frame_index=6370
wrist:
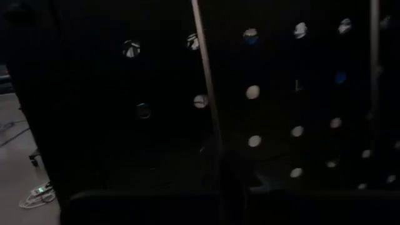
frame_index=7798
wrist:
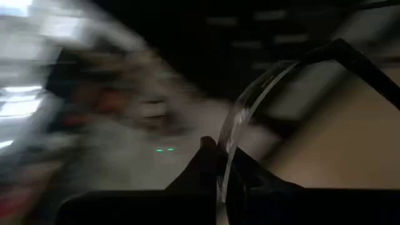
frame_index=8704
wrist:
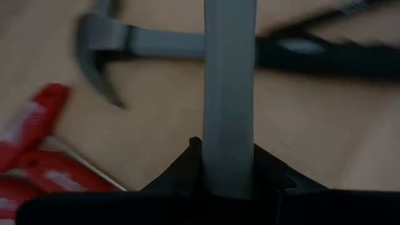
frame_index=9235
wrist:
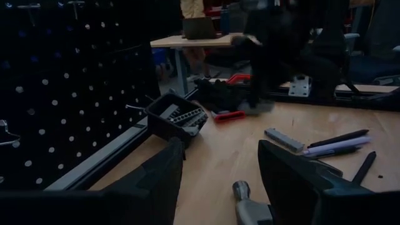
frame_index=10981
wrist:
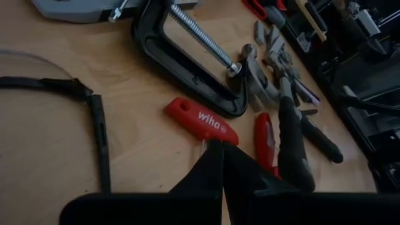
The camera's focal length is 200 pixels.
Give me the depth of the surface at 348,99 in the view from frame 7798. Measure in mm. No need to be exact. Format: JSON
{"estimate_mm": 208}
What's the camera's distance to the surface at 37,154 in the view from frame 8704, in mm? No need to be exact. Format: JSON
{"estimate_mm": 152}
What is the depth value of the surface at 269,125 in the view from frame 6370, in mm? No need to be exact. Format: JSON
{"estimate_mm": 128}
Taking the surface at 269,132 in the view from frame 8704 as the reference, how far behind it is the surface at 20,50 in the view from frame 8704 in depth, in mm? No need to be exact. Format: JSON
{"estimate_mm": 38}
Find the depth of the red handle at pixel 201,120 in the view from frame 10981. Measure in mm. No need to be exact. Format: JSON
{"estimate_mm": 173}
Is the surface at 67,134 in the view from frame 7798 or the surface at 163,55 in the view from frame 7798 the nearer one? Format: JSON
{"estimate": "surface at 163,55 in the view from frame 7798"}
